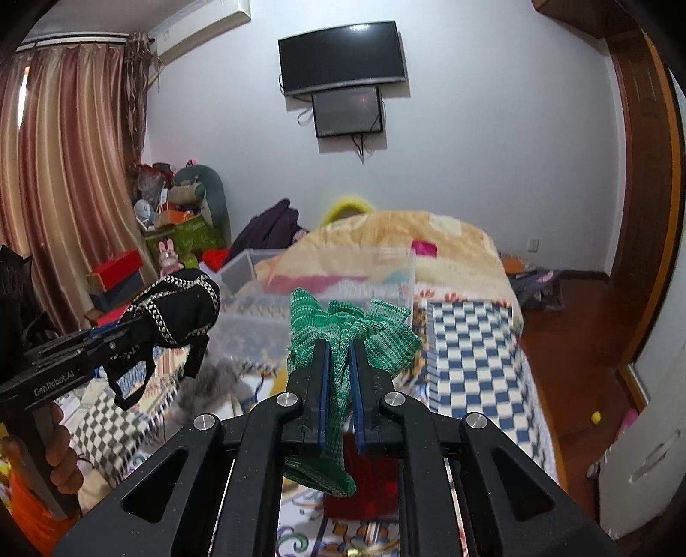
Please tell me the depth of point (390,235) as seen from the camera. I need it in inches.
33.1 inches.
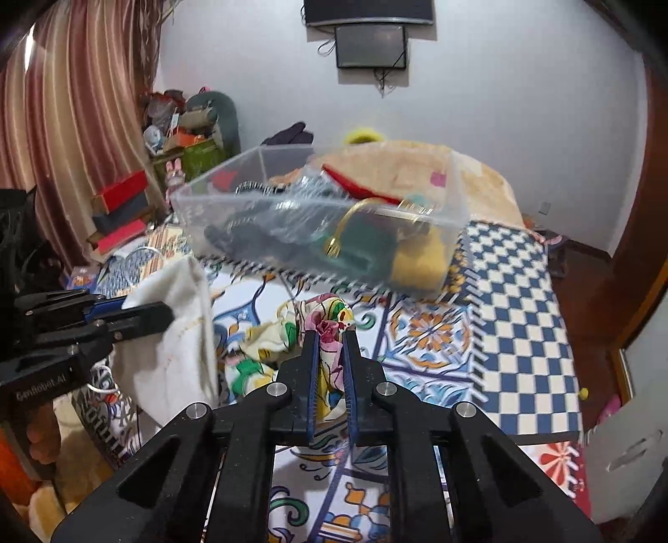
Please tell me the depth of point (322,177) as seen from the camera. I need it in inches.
9.2 inches.
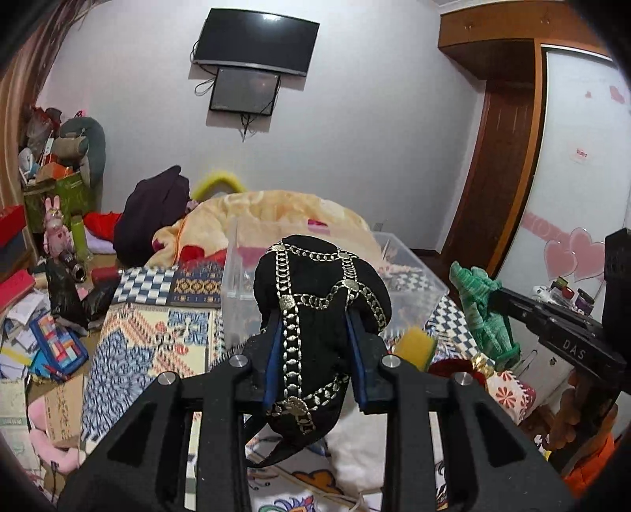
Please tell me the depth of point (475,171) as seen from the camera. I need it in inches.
75.3 inches.
